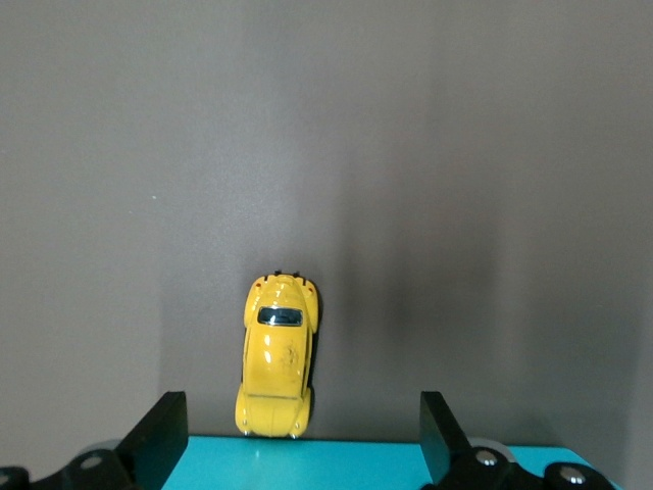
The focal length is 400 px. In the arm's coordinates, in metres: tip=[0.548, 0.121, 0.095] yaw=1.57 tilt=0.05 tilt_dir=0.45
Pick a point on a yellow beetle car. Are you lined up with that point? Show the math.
Yellow beetle car: at (275, 355)
Spot straight below the gripper: (309, 334)
Error right in the picture ≈ -0.020 m
Error up in the picture ≈ -0.009 m
Picture right, in the arm's axes = (cos(yaw), sin(yaw)) = (cos(1.57), sin(1.57)) = (0.001, 1.000)
Picture up, in the arm's axes = (-sin(yaw), cos(yaw)) = (-1.000, 0.001)
Move = error right × picture right + error up × picture up = -0.020 × (0.001, 1.000) + (-0.009) × (-1.000, 0.001) = (0.009, -0.020) m
New position = tip + move = (0.548, 0.121) + (0.009, -0.020) = (0.557, 0.101) m
Length of the move = √(0.009² + (-0.020)²) = 0.022 m
Lined up (within 0.02 m)? 0.022 ≥ 0.02, so no
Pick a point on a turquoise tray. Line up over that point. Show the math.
Turquoise tray: at (306, 464)
Spot straight below the gripper: (309, 334)
Error right in the picture ≈ -0.003 m
Error up in the picture ≈ -0.078 m
Picture right, in the arm's axes = (cos(yaw), sin(yaw)) = (cos(1.57), sin(1.57)) = (0.001, 1.000)
Picture up, in the arm's axes = (-sin(yaw), cos(yaw)) = (-1.000, 0.001)
Move = error right × picture right + error up × picture up = -0.003 × (0.001, 1.000) + (-0.078) × (-1.000, 0.001) = (0.078, -0.003) m
New position = tip + move = (0.548, 0.121) + (0.078, -0.003) = (0.626, 0.118) m
Length of the move = √(0.078² + (-0.003)²) = 0.078 m
Already lined up (within 0.02 m)? 0.078 ≥ 0.02, so no
